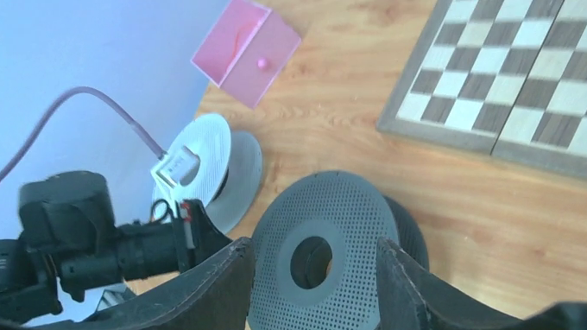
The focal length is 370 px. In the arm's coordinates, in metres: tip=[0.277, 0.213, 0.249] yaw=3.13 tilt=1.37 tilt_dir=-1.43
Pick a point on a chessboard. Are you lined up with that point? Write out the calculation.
Chessboard: at (545, 83)
Going straight down, the gripper lands at: (481, 316)
Offset right in the picture ≈ 0.099 m
Offset up in the picture ≈ 0.190 m
Picture right, in the arm's axes = (cos(yaw), sin(yaw)) = (cos(3.13), sin(3.13)) = (-1.000, 0.012)
Picture up, in the arm's axes = (-sin(yaw), cos(yaw)) = (-0.012, -1.000)
Move = offset right × picture right + offset up × picture up = 0.099 × (-1.000, 0.012) + 0.190 × (-0.012, -1.000) = (-0.101, -0.189) m
New position = tip + move = (0.277, 0.213) + (-0.101, -0.189) = (0.176, 0.024) m
Distance to move = √((-0.101)² + (-0.189)²) = 0.214 m
Lined up (within 0.02 m)? 0.214 ≥ 0.02, so no
